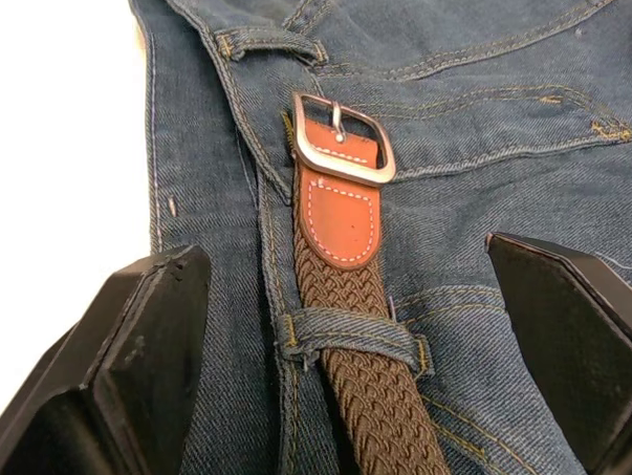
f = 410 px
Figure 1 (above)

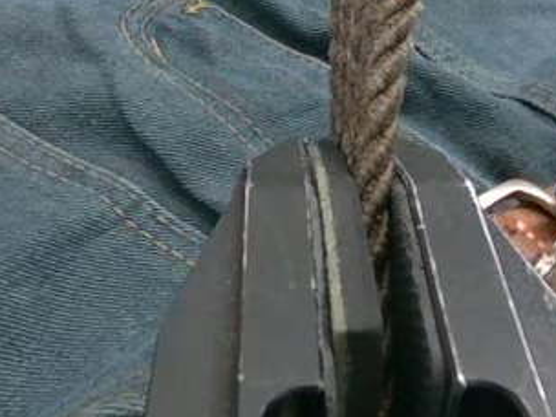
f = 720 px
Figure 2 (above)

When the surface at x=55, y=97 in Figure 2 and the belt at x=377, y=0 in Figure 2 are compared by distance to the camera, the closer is the belt at x=377, y=0 in Figure 2.
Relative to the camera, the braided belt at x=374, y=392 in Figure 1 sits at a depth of 9.8 centimeters.
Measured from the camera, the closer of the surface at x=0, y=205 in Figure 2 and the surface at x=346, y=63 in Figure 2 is the surface at x=346, y=63 in Figure 2.
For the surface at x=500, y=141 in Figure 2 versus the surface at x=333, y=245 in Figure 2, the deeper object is the surface at x=500, y=141 in Figure 2.
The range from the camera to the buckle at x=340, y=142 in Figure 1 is 14.4 centimeters.
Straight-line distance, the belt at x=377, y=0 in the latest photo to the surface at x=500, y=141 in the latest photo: 14.9 centimeters.
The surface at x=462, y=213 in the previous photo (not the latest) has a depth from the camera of 16.0 centimeters.
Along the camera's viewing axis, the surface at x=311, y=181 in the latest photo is 7.7 centimeters out.
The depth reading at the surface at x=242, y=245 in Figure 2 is 6.9 centimeters.
